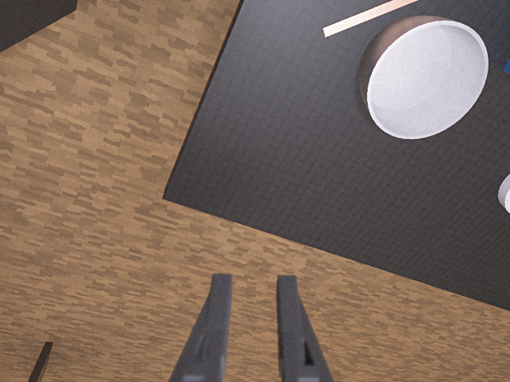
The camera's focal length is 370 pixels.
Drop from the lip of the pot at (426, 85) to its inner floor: 2.2 in
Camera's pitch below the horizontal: 54°
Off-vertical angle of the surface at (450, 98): 7°
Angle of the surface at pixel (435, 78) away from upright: 90°
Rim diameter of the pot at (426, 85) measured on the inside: 4.5 in
